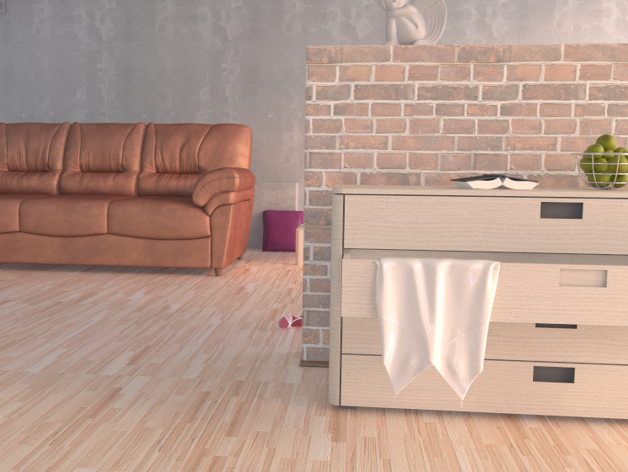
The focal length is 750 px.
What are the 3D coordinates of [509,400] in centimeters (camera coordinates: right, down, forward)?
(52, 44, 202)

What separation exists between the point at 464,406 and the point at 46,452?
1076mm

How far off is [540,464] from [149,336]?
1645mm

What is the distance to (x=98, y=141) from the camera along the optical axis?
5.14m

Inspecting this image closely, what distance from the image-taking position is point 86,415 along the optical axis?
6.45 ft

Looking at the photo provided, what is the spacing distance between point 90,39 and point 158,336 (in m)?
4.01

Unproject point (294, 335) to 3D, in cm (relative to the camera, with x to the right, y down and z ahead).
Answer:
(-8, 39, 296)

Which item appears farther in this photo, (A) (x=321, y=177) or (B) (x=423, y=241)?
(A) (x=321, y=177)

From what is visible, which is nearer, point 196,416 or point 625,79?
point 196,416

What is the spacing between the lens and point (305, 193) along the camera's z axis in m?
2.45

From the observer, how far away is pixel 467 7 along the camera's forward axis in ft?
19.4

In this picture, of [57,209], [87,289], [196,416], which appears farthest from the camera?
[57,209]

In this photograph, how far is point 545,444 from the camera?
6.09 ft

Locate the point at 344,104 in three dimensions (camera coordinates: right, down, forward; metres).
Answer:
(0.10, -0.42, 2.42)

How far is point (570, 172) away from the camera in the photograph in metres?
2.40

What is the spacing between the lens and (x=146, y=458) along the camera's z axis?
1.69 meters

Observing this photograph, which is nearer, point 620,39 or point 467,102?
point 467,102

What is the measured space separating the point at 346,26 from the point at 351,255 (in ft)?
13.8

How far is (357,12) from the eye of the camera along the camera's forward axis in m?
5.96

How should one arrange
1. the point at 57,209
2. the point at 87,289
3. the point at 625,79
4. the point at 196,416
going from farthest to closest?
the point at 57,209 → the point at 87,289 → the point at 625,79 → the point at 196,416

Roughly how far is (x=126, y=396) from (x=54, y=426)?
29 cm

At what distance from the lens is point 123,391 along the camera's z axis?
2.18 metres

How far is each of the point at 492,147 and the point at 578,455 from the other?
1.01 metres
